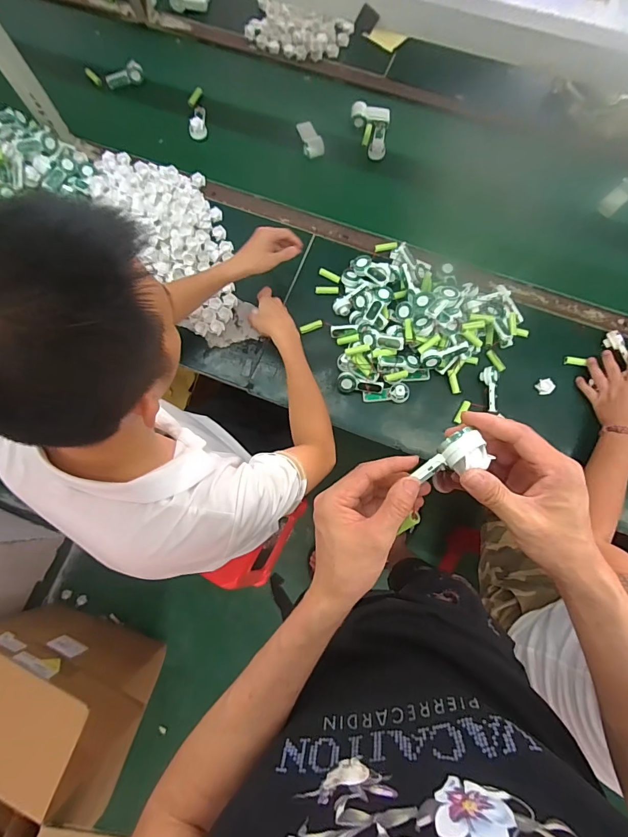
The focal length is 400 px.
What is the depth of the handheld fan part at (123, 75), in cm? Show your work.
Edges: (108, 88), (142, 68)
Real size ~ 10.4 cm
Apparent size = sqrt((142 - 108)**2 + (88 - 68)**2) = 39 px
Depth = focal length * real size / apparent size = 400 * 10.4 / 39 = 106.7 cm
